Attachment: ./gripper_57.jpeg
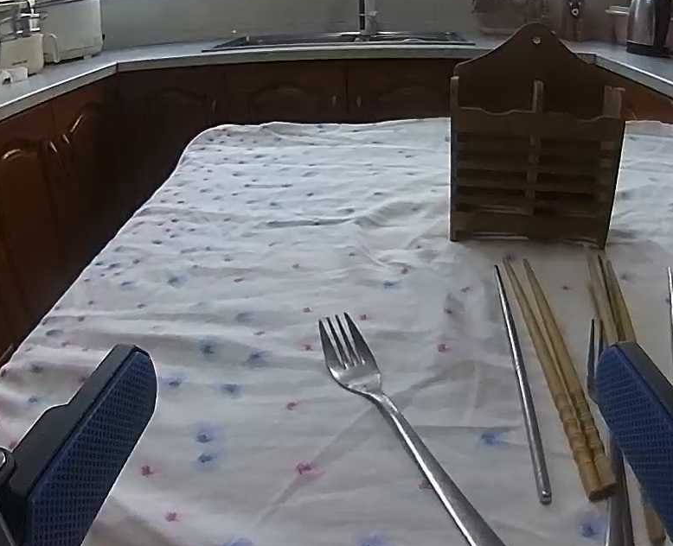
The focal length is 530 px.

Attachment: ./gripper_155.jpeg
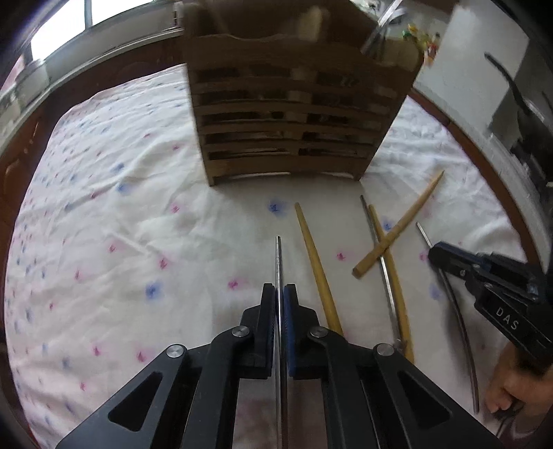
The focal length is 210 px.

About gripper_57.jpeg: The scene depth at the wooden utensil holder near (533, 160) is 41 centimeters.
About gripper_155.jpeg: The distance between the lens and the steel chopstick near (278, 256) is 14 centimeters.
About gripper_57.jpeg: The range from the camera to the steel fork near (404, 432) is 27 centimeters.
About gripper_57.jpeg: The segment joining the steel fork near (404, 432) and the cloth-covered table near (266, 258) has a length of 22 centimeters.
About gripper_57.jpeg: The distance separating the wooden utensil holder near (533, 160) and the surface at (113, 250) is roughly 38 centimeters.
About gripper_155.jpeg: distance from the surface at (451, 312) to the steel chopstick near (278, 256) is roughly 16 centimeters
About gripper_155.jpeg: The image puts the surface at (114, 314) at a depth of 10 centimeters.
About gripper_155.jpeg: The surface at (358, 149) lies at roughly 16 centimeters from the camera.
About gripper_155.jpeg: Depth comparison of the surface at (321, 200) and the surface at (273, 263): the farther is the surface at (321, 200).
